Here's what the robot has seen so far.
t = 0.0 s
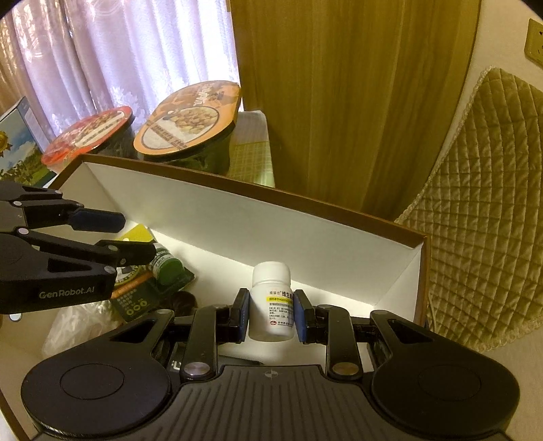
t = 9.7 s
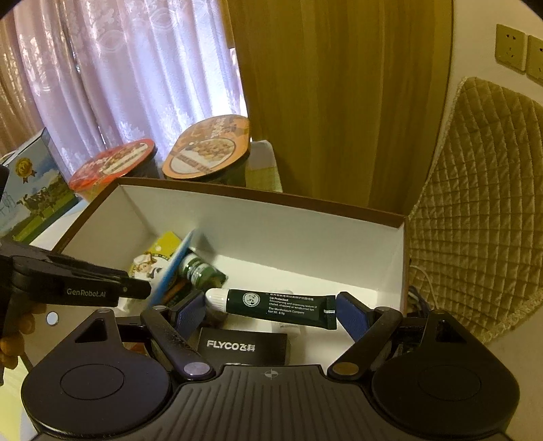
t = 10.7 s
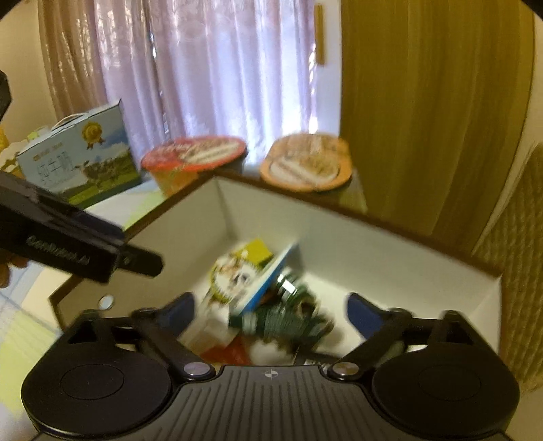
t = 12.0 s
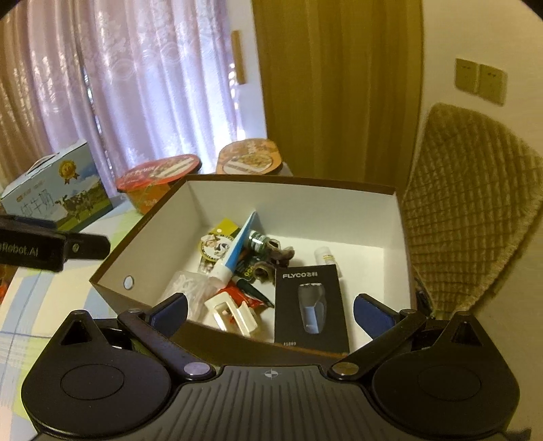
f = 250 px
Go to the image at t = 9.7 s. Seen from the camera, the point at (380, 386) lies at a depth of 4.8 cm.
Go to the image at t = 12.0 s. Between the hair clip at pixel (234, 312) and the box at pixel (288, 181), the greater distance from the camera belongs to the box.
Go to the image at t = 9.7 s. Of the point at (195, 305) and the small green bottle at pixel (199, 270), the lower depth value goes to the point at (195, 305).
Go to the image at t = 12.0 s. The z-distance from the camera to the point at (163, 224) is 36.5 cm.
